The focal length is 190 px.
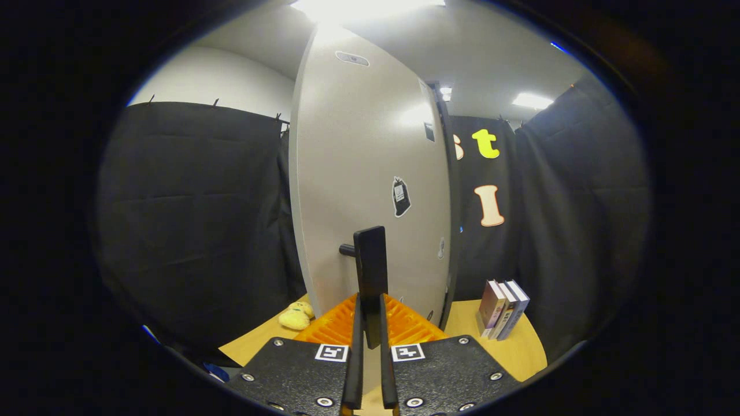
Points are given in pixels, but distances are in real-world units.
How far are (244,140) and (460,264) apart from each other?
1.733 meters

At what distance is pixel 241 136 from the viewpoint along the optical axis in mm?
890

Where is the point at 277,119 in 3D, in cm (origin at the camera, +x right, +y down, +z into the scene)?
(-75.1, -84.8, 114.2)

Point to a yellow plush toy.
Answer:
(296, 316)

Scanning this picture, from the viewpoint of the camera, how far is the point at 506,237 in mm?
1095

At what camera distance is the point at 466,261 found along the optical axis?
3.795 ft

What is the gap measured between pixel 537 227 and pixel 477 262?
0.500 metres

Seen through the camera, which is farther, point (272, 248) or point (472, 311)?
point (272, 248)

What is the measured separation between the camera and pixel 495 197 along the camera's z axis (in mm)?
1151

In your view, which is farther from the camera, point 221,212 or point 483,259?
point 483,259

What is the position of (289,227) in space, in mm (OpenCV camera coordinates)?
(-579, 91, 1187)

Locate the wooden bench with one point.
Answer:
(523, 346)

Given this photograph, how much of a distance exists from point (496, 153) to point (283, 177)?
63.59 inches

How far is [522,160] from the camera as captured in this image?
1.019m

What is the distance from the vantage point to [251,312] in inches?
34.15

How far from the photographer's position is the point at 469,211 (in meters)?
1.190

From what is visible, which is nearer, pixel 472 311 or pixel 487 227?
pixel 472 311

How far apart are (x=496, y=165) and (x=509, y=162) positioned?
134 mm

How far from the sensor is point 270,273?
104.7cm

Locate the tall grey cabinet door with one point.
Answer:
[370,174]
